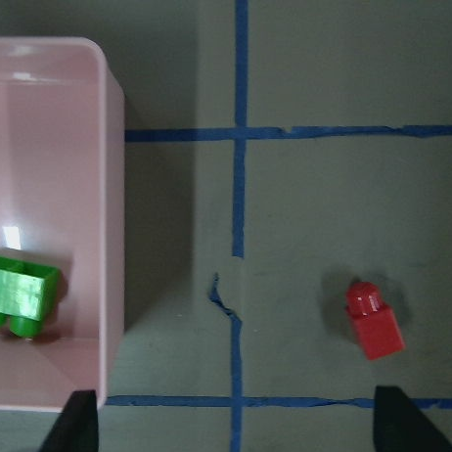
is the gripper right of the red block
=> No.
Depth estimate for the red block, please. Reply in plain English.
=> In this image, the depth of the red block is roughly 362 mm.
